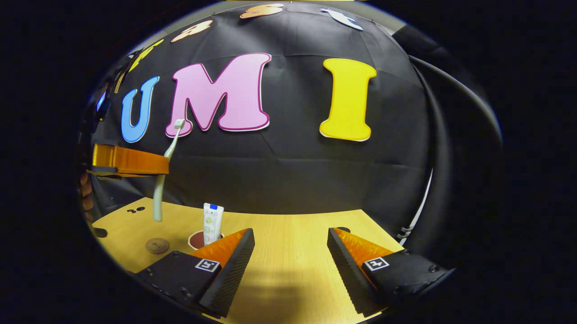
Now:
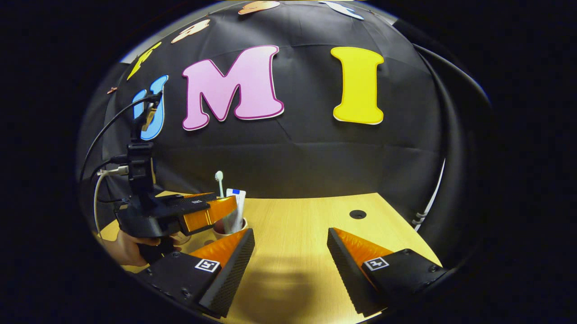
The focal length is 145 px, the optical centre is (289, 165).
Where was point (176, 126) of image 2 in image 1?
[159, 131]
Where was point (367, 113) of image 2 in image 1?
[354, 129]
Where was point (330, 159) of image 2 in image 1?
[314, 175]
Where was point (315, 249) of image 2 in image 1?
[297, 265]
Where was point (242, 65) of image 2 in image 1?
[232, 73]
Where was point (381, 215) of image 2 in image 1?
[365, 231]
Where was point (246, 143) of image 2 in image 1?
[228, 155]
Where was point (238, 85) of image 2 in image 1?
[225, 94]
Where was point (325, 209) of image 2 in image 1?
[307, 226]
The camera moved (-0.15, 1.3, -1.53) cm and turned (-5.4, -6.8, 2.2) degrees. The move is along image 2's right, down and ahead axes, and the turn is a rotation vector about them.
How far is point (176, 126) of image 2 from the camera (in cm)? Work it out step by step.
In image 1: (159, 131)
Lens distortion: too large to triangulate
Depth by eye ≈ 40.9 cm
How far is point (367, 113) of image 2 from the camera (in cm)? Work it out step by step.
In image 1: (354, 129)
Lens distortion: too large to triangulate
Depth by eye ≈ 38.2 cm
